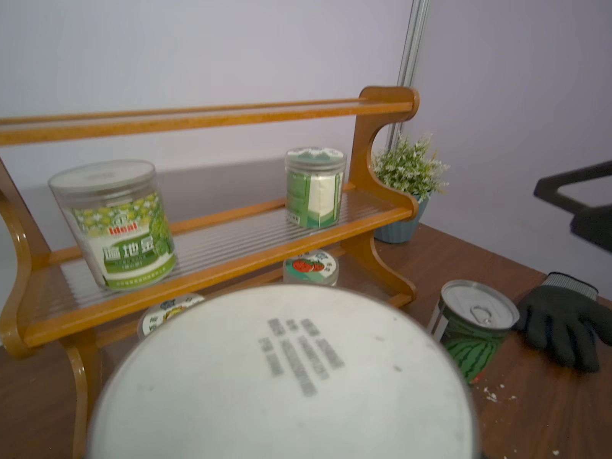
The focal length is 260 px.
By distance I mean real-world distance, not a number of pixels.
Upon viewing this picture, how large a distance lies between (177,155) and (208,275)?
0.962 feet

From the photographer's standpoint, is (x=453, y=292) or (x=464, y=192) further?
(x=464, y=192)

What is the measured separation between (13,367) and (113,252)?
0.314 metres

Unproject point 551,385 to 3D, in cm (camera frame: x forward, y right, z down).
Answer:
(35.6, 32.3, 19.4)

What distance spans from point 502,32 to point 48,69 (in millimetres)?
807

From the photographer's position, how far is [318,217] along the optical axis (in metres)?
0.357

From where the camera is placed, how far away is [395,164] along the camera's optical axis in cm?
58.6

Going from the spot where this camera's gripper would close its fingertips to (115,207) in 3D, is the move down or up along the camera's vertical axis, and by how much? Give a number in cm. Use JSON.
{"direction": "up", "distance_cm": 7.4}

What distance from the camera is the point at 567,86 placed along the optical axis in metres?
0.547

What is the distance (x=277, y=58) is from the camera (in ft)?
1.676

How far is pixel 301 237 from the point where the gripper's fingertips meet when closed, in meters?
0.255

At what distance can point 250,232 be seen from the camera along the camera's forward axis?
0.344 m

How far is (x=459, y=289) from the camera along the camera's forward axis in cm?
32.1

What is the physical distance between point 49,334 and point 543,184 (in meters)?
0.442

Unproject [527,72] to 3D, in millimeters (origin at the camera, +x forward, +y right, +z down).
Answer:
(584, 441, -293)

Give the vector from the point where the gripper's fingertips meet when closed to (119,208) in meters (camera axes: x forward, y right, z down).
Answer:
(0.116, -0.150, -0.073)

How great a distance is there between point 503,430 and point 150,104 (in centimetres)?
63.3

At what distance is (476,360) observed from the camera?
29.4 cm

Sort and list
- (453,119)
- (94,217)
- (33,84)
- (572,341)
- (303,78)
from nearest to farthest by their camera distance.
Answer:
(94,217), (33,84), (572,341), (303,78), (453,119)

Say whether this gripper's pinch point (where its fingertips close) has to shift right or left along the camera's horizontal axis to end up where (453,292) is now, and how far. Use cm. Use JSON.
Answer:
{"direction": "right", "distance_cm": 18.1}

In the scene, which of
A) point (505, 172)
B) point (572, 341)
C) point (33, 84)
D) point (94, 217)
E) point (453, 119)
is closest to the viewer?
point (94, 217)

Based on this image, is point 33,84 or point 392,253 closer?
point 33,84

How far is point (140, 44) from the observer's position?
372 millimetres

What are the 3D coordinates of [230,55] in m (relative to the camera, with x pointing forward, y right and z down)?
(0.455, -0.133, -0.279)

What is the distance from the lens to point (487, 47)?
2.042ft

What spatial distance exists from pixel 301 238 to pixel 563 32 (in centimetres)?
61.7

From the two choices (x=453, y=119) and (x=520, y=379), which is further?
(x=453, y=119)
